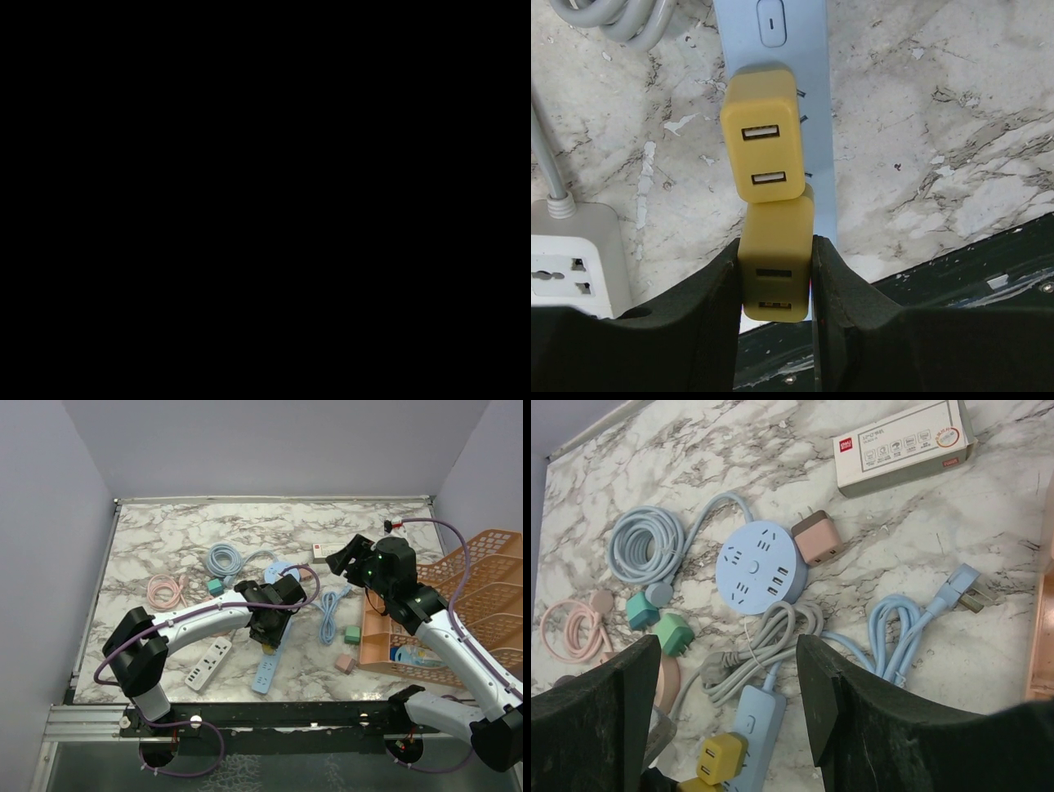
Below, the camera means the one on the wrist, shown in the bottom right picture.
the depth at the round blue socket located at [759, 567]?
approximately 0.396 m
Give me the side offset to the white box located at [903, 444], measured from the fingertips.
0.153 m to the right
Give me the fingertip distance to the seated yellow adapter located at [721, 757].
approximately 0.232 m
Do I correct left or right to get aligned with the strip located at [755, 727]?
right
Given the gripper's current pointing direction, how far ahead of the fingertips is the white box located at [903, 444]?
approximately 0.228 m
